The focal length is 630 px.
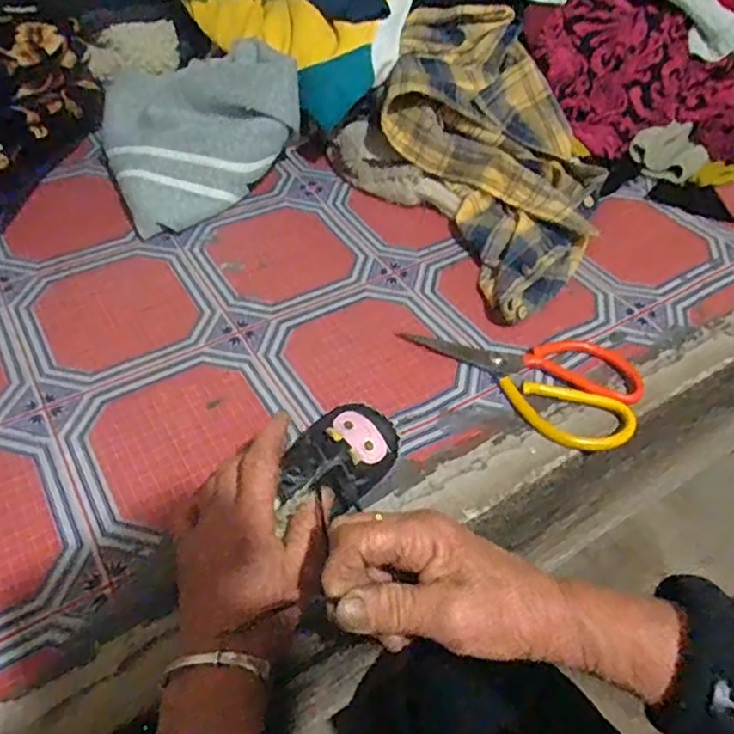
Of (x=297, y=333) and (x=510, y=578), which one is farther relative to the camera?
(x=297, y=333)

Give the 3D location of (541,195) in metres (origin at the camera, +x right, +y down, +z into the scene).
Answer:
(0.180, -0.176, 0.645)

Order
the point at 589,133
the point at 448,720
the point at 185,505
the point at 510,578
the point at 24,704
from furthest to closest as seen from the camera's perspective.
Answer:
the point at 589,133
the point at 448,720
the point at 185,505
the point at 24,704
the point at 510,578

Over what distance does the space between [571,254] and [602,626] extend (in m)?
0.410

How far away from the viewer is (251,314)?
57.0 cm

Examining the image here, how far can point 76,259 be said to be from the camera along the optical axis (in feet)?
2.022

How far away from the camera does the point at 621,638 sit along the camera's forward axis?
0.299 m

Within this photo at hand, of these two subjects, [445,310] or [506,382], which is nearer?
[506,382]

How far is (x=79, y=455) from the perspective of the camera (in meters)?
0.461

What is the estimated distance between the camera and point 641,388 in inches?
20.03

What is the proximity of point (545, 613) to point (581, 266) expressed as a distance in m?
0.418

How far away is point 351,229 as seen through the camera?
0.662 meters

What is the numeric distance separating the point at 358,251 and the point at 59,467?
0.339m

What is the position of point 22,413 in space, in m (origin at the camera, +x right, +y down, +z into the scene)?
(-0.267, 0.036, 0.487)

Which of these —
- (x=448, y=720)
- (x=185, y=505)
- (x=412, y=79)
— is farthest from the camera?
(x=412, y=79)

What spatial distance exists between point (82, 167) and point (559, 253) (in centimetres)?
53.8

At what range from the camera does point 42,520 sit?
42.4 cm

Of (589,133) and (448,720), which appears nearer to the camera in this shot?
(448,720)

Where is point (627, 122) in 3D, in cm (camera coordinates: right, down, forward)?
(31.3, -29.4, 75.3)

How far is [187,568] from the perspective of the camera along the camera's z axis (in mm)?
381

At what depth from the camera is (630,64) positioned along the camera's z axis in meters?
0.765

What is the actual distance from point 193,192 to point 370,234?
192mm

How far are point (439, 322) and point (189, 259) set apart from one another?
0.833 feet
